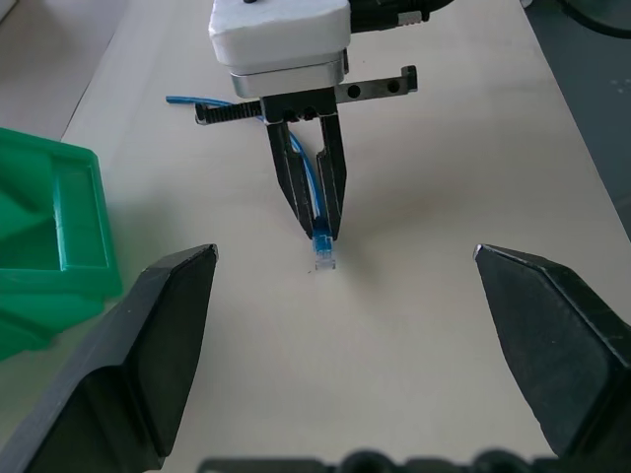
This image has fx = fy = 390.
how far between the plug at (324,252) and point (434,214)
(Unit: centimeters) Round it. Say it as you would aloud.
seven centimetres

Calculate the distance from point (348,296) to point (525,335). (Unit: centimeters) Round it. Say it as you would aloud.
fourteen centimetres

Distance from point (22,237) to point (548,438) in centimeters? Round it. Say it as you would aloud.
thirty-two centimetres

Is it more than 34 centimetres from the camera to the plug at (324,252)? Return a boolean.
false

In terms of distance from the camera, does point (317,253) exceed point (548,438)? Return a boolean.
true

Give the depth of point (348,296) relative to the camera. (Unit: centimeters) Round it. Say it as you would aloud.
twenty-two centimetres

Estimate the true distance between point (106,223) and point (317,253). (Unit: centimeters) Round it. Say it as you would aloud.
thirteen centimetres

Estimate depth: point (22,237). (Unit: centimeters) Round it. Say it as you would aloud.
twenty-seven centimetres

